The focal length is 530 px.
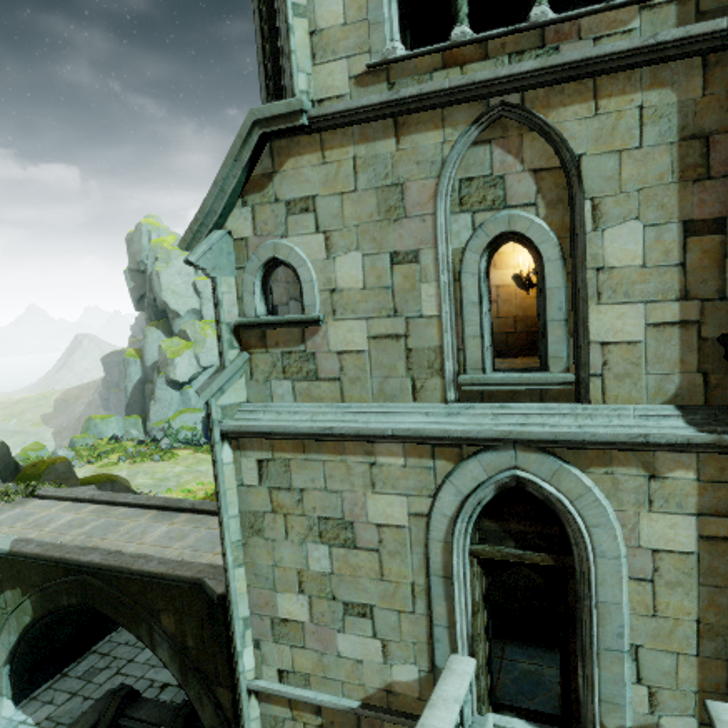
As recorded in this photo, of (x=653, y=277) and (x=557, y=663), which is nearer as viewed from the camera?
(x=653, y=277)

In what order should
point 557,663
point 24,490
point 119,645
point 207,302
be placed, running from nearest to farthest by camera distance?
point 557,663 < point 119,645 < point 24,490 < point 207,302

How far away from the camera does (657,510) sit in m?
6.60

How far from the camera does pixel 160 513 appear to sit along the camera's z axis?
17175 millimetres

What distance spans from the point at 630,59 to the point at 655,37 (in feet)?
0.99

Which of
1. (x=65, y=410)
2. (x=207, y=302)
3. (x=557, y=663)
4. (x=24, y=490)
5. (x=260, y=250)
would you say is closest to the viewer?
(x=260, y=250)

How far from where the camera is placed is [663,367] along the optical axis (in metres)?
6.53

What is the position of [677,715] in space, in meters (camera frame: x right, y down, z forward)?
(3.99, 4.47, 6.87)

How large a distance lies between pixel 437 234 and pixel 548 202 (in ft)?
4.83

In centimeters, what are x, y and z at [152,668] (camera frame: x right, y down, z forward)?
(-673, 967, 1712)

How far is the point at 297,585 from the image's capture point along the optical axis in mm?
8700

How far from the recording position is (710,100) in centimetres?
597

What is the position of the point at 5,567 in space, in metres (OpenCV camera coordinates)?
(-10.17, 5.76, 15.25)

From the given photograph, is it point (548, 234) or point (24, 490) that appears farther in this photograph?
point (24, 490)

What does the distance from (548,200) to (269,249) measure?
13.5ft

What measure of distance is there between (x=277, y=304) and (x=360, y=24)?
15.0 ft

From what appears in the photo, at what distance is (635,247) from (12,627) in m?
18.3

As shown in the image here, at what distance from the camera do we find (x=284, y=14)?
7.56 meters

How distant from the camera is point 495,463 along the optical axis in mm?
7183

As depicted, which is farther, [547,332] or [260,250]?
[260,250]

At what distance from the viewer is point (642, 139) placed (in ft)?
20.5

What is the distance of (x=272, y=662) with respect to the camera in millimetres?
9110

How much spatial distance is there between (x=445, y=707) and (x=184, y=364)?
45796mm
